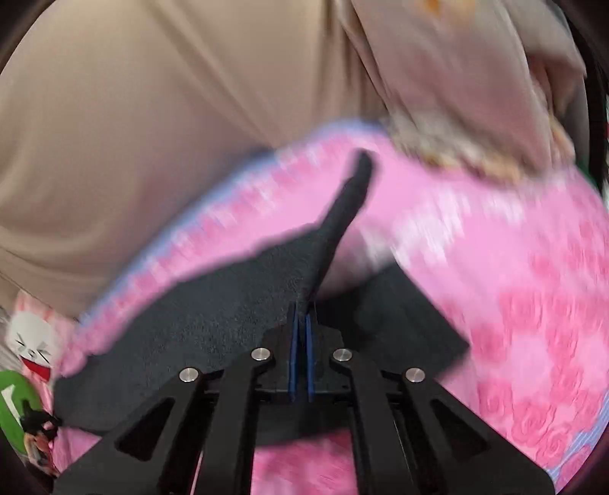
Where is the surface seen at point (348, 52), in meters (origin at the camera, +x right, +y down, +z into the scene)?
(0.087, -0.376, 0.331)

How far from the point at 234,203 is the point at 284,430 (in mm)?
383

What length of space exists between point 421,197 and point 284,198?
0.670ft

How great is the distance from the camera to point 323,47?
31.8 cm

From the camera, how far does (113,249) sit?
1.553ft

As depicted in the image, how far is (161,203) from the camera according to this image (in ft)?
1.52

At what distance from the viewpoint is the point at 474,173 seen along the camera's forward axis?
26.0cm

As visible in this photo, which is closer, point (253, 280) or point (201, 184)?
point (253, 280)

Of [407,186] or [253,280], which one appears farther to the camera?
[407,186]

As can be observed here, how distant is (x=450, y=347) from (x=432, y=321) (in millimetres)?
24

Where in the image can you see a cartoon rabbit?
(32, 343)

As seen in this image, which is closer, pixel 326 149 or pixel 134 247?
pixel 326 149

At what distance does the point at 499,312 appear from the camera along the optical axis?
114 millimetres

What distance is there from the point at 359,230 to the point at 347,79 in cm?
34.5

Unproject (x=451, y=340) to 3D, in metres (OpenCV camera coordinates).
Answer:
(0.096, 0.061, 0.123)

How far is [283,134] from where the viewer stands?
1.417ft

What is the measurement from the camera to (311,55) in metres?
0.33

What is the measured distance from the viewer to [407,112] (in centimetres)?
32.8
